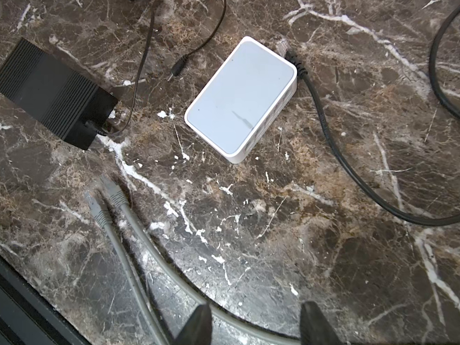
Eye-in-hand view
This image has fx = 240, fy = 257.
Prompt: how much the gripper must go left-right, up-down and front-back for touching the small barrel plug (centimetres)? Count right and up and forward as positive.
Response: [-8.5, +7.6, +22.7]

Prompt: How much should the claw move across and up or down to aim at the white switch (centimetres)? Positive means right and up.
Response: [-1.3, +5.4]

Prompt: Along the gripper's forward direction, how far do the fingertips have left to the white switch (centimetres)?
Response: 17.1

